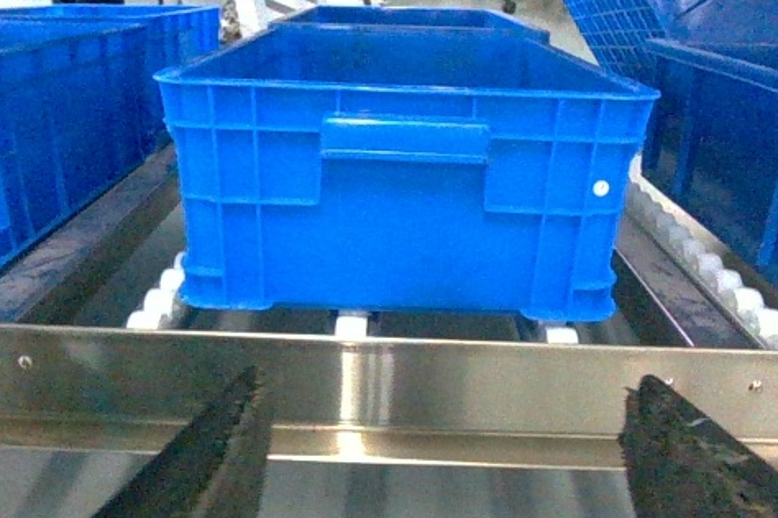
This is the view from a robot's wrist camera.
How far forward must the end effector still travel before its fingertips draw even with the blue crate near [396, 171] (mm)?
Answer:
The approach-axis offset between the TCP and the blue crate near [396, 171] is 313 mm.
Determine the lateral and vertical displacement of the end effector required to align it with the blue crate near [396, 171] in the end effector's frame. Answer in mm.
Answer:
To center the blue crate near [396, 171] on the tool axis, the gripper moves 5 mm left and 98 mm down.
